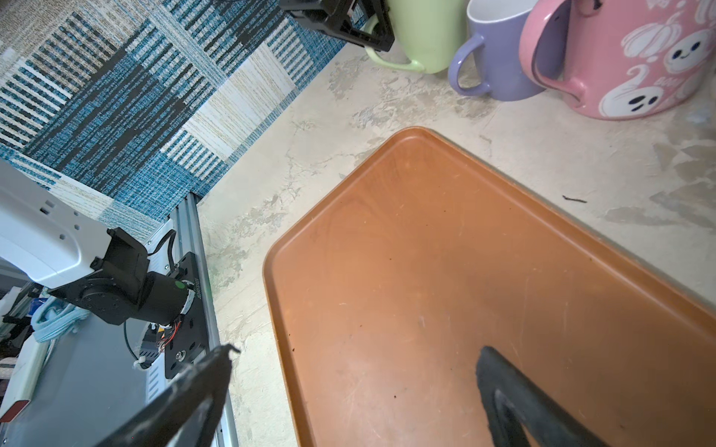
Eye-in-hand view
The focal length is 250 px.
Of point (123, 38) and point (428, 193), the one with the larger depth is point (123, 38).
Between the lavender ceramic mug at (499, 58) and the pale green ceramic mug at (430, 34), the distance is seven centimetres.
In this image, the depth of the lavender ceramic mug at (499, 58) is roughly twenty-four centimetres.
